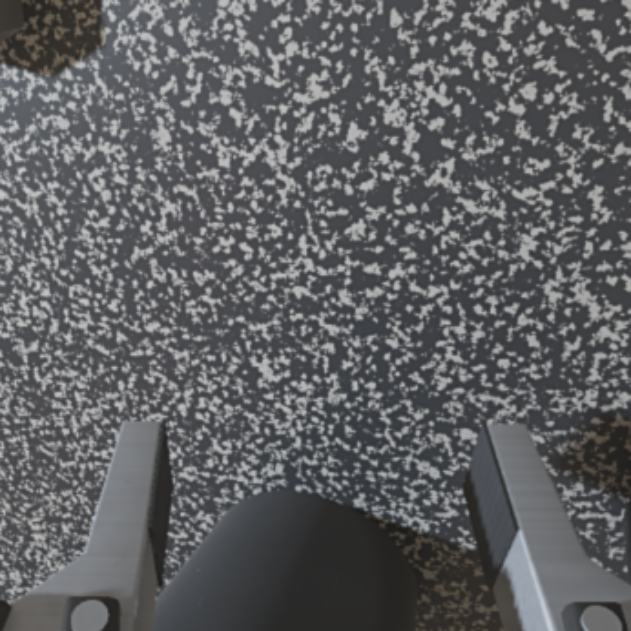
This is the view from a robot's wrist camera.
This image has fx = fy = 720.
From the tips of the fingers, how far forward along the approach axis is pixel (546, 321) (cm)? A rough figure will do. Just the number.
3
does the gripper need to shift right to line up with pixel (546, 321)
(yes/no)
Yes
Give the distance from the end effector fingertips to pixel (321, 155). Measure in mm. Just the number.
57
